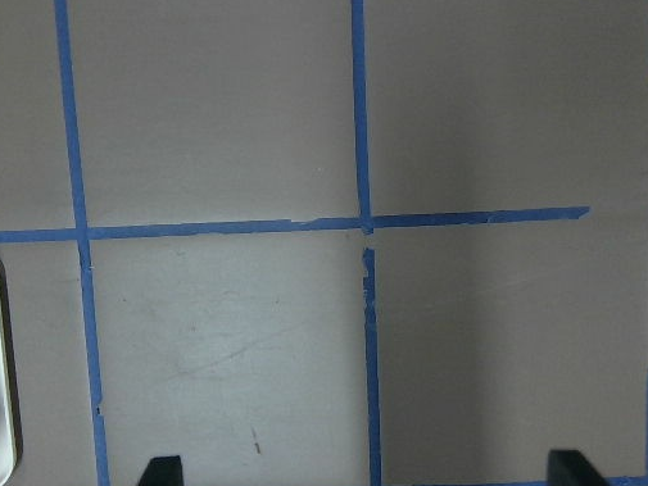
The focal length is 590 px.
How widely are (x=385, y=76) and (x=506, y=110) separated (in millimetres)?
102

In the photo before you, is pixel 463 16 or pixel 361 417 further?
pixel 361 417

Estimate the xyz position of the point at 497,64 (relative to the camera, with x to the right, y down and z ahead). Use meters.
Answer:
(0.140, -0.144, 0.485)

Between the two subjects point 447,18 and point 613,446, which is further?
point 613,446

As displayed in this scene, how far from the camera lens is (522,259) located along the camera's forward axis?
1.644 feet

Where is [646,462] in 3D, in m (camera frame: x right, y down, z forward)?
(0.281, 0.192, 0.519)

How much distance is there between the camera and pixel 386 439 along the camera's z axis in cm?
51.6

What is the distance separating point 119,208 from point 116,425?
0.189 m

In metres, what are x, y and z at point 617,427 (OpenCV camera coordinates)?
(0.254, 0.160, 0.516)

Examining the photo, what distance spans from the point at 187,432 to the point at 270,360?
9.7 cm

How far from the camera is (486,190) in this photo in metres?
0.495

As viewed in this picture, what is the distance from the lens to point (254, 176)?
49.3 centimetres

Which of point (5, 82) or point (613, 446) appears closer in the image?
point (5, 82)

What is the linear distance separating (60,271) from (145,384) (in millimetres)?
120

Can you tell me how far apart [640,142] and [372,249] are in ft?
0.773

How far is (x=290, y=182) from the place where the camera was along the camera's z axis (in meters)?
0.494

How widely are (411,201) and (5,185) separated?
13.33 inches

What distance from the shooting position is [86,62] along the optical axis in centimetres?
48.4

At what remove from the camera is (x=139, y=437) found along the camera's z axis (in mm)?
516

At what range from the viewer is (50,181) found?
0.494 meters

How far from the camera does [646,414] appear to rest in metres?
0.515
